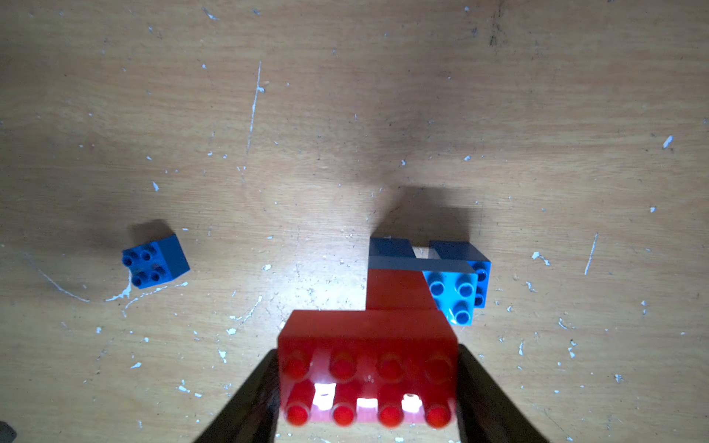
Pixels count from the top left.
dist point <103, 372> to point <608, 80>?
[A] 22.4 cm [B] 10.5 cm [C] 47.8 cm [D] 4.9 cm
[C] 47.8 cm
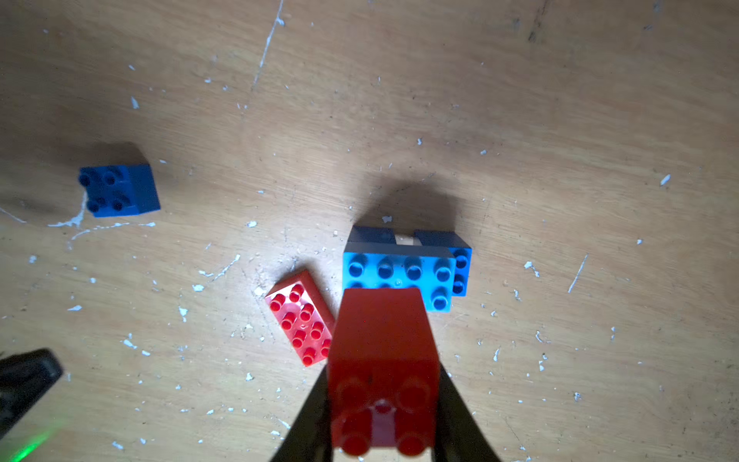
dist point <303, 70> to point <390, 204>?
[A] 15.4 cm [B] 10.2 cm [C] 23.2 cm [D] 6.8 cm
[B] 10.2 cm
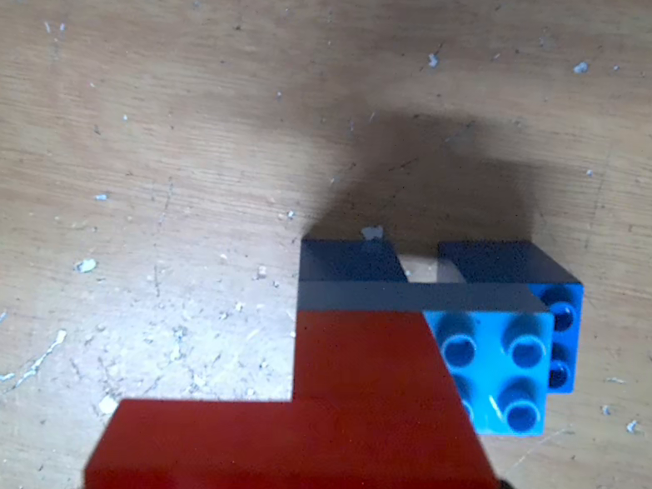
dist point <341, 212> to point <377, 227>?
1.3 cm
